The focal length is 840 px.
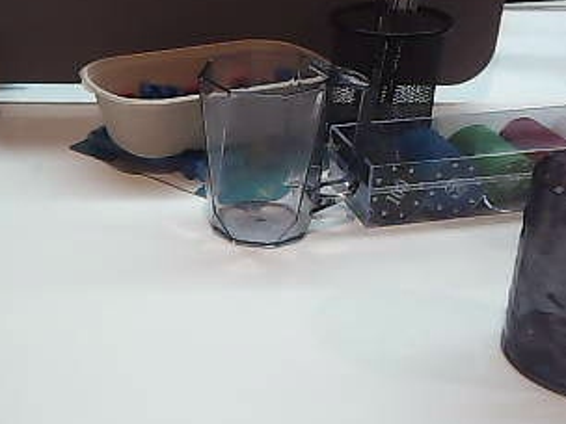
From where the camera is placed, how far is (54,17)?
2.246 ft

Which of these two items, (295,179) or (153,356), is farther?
(295,179)

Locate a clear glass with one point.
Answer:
(261,157)

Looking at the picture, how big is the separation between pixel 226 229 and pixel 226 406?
0.161m

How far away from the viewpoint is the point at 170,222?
0.548 meters

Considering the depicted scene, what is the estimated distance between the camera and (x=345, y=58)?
652 millimetres

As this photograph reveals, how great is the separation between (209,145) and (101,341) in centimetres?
14.3

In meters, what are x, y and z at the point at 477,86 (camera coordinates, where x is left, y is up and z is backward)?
(-0.180, 0.117, -0.816)

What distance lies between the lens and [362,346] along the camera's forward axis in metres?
0.437

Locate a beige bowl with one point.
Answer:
(174, 93)

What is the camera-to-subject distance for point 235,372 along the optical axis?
0.410 metres

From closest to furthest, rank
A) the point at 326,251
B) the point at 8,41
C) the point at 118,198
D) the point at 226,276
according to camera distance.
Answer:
1. the point at 226,276
2. the point at 326,251
3. the point at 118,198
4. the point at 8,41

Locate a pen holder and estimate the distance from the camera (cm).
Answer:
(393, 45), 63.1 cm

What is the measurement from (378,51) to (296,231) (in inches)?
6.94

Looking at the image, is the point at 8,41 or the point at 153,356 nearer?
the point at 153,356

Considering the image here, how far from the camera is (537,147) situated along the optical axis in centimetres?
59.3

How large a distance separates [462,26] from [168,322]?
0.408 metres

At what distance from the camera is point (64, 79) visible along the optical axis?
27.98 inches

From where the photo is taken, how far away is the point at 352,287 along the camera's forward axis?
48.7 cm

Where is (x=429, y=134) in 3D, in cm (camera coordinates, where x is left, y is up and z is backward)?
(-9.9, 5.3, -59.5)
